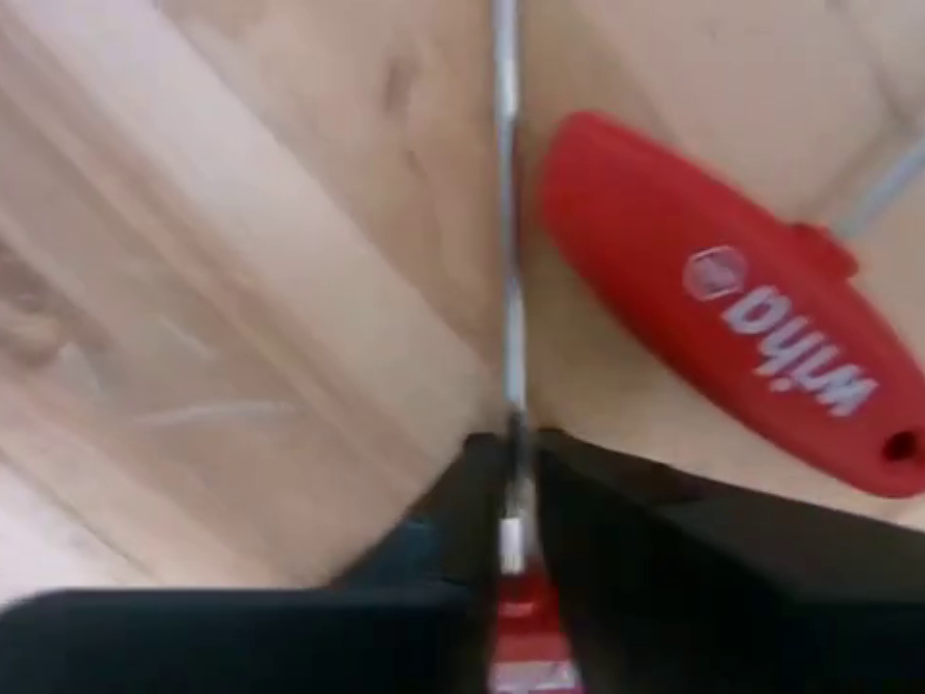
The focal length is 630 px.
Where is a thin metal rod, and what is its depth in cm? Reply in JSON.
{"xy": [879, 201], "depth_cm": 7.7}
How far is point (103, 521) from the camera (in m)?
0.10
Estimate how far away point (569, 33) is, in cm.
7.2
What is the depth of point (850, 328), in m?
0.07
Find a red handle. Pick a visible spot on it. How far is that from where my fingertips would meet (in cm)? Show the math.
Where the fingertips would meet: at (529, 462), depth ≈ 11.0 cm
Red handle: at (721, 280), depth ≈ 7.2 cm
Ahead = object depth − fingertip depth = 7.2 − 11.0 = -3.8 cm
Right of the fingertips ≈ 1.9 cm
Down from the fingertips ≈ -2.8 cm
Distance = √(ahead² + right² + down²) = √((-3.8)² + 1.9² + (-2.8)²) = 5.1 cm
